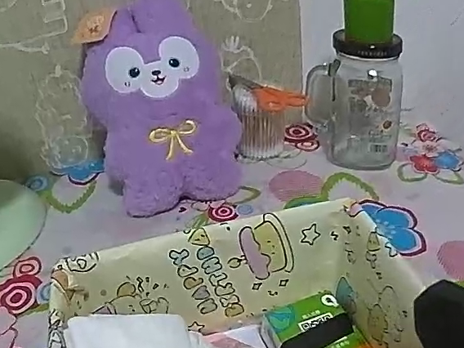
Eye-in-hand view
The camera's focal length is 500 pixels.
Name the smaller of the two real objects: the green lid or the purple plush.
The green lid.
The direction from the green lid to the purple plush in the image: down or up?
Down.
which way does the green lid need to move to get to the purple plush? left or right?
Left.
